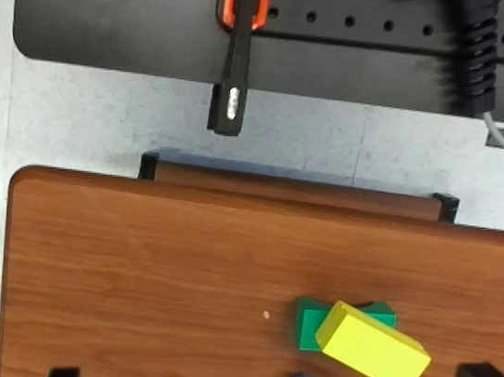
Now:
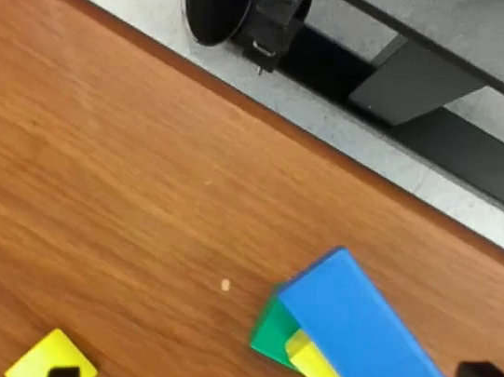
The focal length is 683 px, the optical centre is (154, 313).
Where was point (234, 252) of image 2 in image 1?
[264, 293]
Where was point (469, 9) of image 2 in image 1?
[351, 71]
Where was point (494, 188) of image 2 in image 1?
hidden
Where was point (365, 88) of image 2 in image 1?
hidden
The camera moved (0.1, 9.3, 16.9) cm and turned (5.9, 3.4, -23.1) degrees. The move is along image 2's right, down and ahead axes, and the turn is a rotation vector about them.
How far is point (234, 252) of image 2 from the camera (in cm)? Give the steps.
Same point in image 1: (264, 293)
Lens distortion: small
Corrected for the turn = (264, 293) rotated by (-5.9, -3.4, 23.1) degrees = (209, 398)
Disparity in y = 398 − 252 = 146 px
Pixels from centre = 398 − 313 = 85 px
Depth = (focal length × move down − pixels from centre × move ahead) / disparity = (683 × 9.3 − 85 × 16.9) / 146 = (6351.9 − 1436.5) / 146 = 4915.4 / 146 = 33.7 cm
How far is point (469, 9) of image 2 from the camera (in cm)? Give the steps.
Same point in image 1: (351, 71)
Lens distortion: small
Corrected for the turn = (351, 71) rotated by (-5.9, -3.4, 23.1) degrees = (366, 233)
Disparity in y = 233 − 9 = 224 px
Pixels from centre = 233 − 313 = -80 px
Depth = (focal length × move down − pixels from centre × move ahead) / disparity = (683 × 9.3 − (-80) × 16.9) / 224 = (6351.9 − (-1352)) / 224 = 7703.9 / 224 = 34.4 cm
